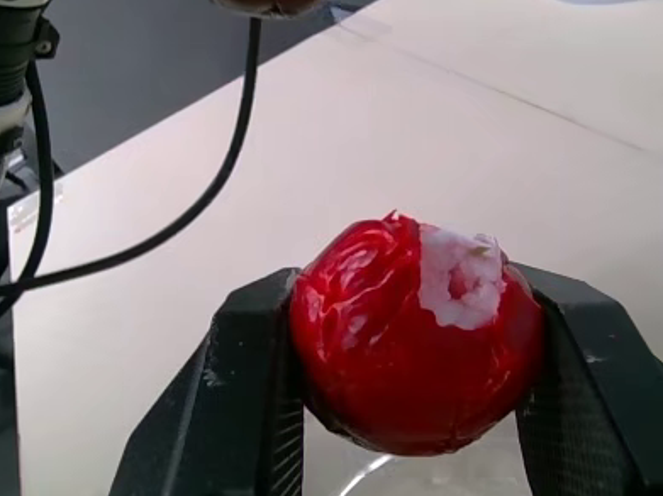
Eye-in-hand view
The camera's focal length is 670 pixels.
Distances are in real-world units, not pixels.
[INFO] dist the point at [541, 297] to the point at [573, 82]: 16.2 inches
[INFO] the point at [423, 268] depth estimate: 2.8 inches
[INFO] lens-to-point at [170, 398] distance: 2.6 inches
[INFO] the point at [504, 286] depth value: 2.9 inches
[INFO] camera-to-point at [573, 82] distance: 17.6 inches
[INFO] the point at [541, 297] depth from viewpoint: 3.1 inches
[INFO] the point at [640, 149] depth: 14.3 inches
